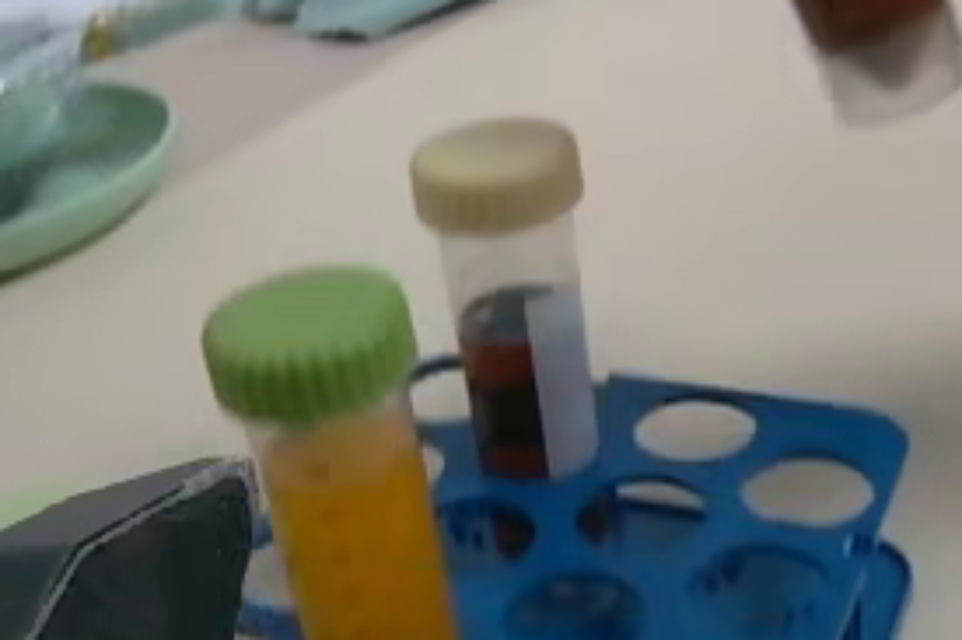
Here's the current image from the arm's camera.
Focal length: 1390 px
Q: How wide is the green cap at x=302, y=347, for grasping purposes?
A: roughly 3.2 cm
